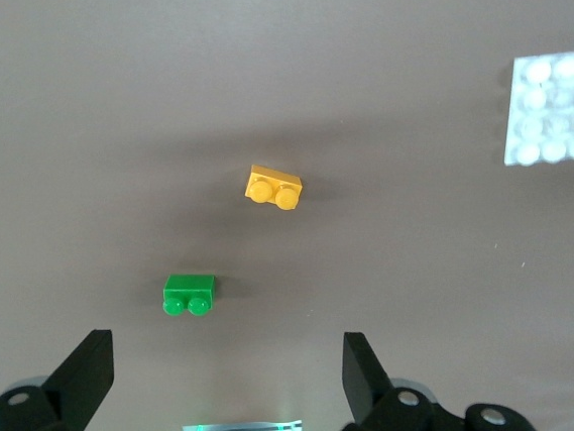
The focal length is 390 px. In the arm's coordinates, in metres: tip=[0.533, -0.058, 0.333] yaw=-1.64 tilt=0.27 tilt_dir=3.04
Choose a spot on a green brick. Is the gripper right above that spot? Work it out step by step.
Green brick: pixel (189, 295)
Spot straight below the gripper: (247, 147)
Error right in the picture ≈ -0.079 m
Error up in the picture ≈ -0.183 m
Picture right, in the arm's axes = (cos(yaw), sin(yaw)) = (cos(-1.64), sin(-1.64)) = (-0.069, -0.998)
Picture up, in the arm's axes = (-sin(yaw), cos(yaw)) = (0.998, -0.069)
Move = error right * picture right + error up * picture up = -0.079 * (-0.069, -0.998) + (-0.183) * (0.998, -0.069) = (-0.177, 0.091) m
Target = tip + move = (0.533, -0.058) + (-0.177, 0.091) = (0.356, 0.033) m
Length of the move = sqrt((-0.177)^2 + 0.091^2) = 0.199 m
Lined up (within 0.02 m)? 0.199 >= 0.02, so no
